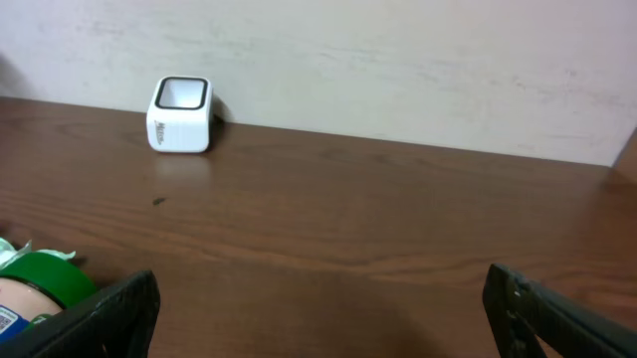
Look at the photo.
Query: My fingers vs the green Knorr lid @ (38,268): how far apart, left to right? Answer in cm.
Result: 18.5 cm left
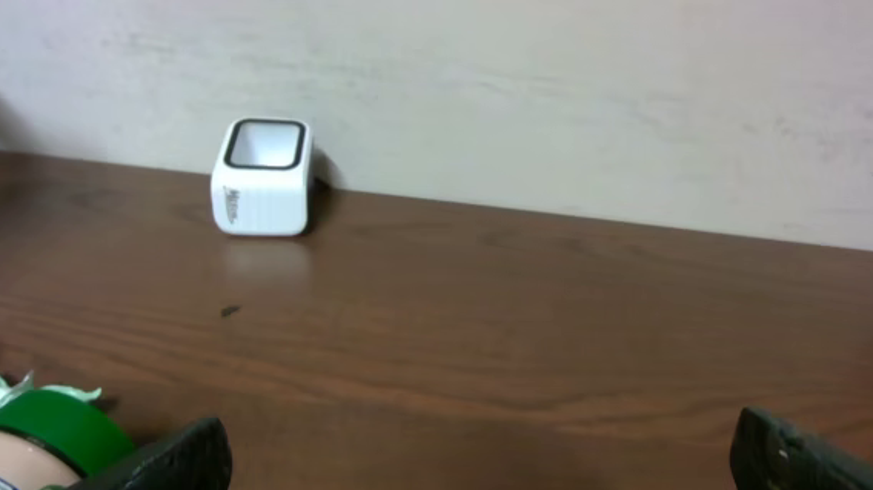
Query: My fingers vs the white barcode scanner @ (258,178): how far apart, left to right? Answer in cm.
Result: 20.3 cm left
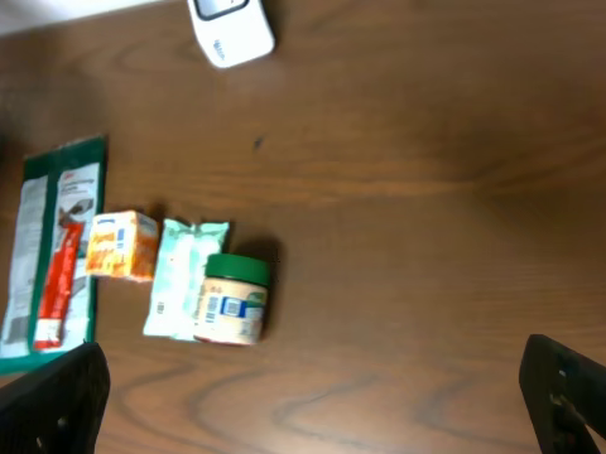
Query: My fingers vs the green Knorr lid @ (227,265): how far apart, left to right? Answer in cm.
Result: 7.8 cm left
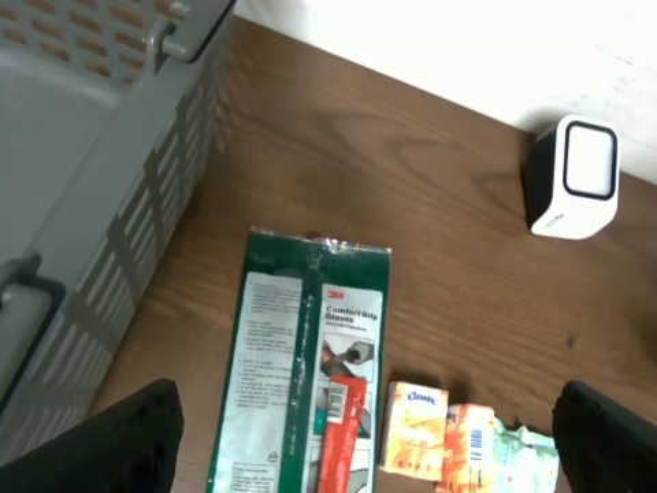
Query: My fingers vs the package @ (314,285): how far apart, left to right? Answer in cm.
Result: 4.8 cm left
